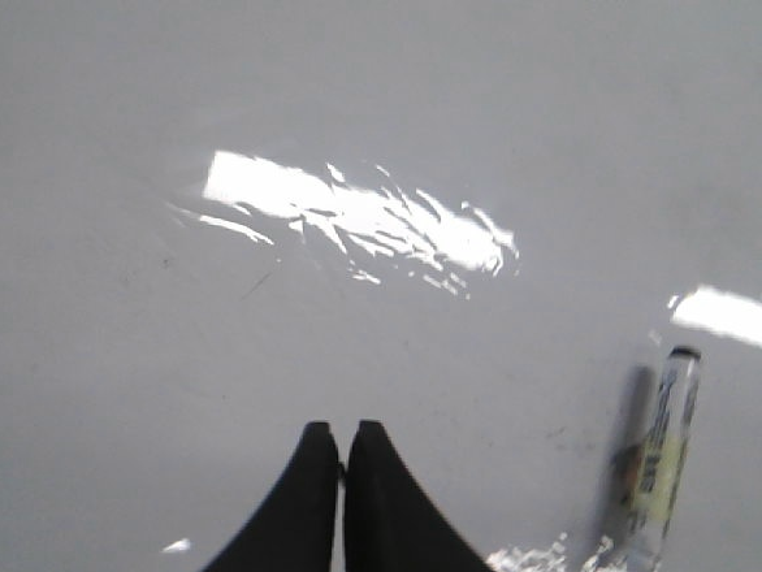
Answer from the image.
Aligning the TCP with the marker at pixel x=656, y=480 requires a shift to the right.
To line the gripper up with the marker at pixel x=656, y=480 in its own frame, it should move 0.14 m to the right and 0.12 m down.
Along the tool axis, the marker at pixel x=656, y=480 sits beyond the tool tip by 0.15 m.
